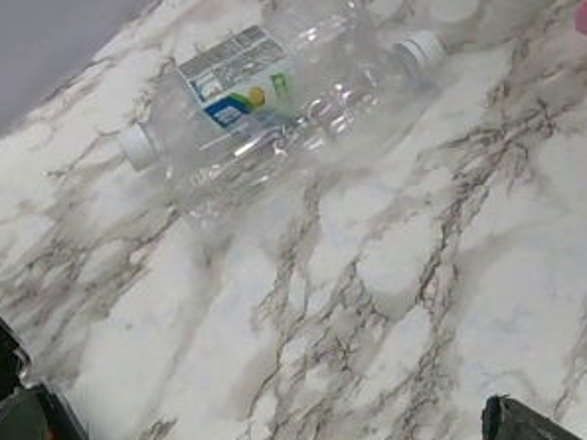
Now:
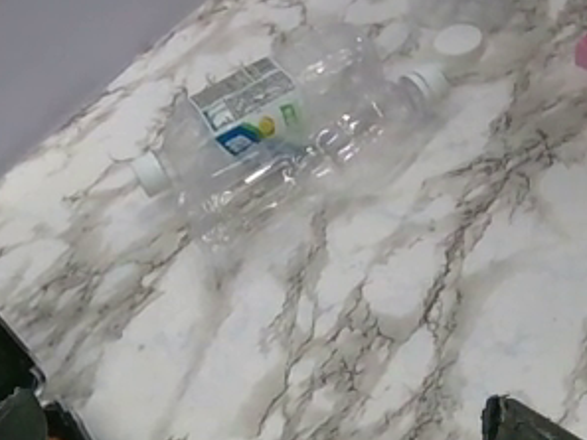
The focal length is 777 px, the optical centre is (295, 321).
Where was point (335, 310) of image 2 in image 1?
[328, 287]
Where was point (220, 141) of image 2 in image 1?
[208, 112]
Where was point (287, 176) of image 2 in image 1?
[278, 148]
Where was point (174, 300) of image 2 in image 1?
[163, 278]
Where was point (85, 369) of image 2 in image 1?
[73, 350]
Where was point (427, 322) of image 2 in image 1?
[423, 299]
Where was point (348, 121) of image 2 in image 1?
[341, 91]
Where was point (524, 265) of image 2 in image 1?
[523, 239]
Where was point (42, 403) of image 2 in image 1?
[28, 386]
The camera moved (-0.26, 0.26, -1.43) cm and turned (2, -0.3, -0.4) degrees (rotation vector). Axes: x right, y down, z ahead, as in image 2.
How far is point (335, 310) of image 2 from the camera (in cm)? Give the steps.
In image 1: (328, 287)
Lens distortion: small
Corrected for the turn = (328, 287) rotated by (-2, 0.3, 0.4) degrees = (332, 314)
Parallax in y = 314 - 310 = 4 px, too small to triangulate
Depth by eye ≈ 50.6 cm
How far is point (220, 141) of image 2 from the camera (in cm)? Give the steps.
In image 1: (208, 112)
Lens distortion: small
Corrected for the turn = (208, 112) rotated by (-2, 0.3, 0.4) degrees = (214, 140)
Parallax in x = 214 - 220 = -6 px, too small to triangulate
Depth by eye ≈ 54.5 cm
